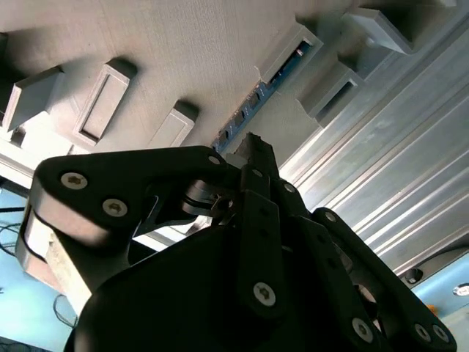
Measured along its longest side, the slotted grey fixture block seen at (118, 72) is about 0.06 m.
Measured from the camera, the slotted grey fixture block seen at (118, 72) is 0.17 m away.
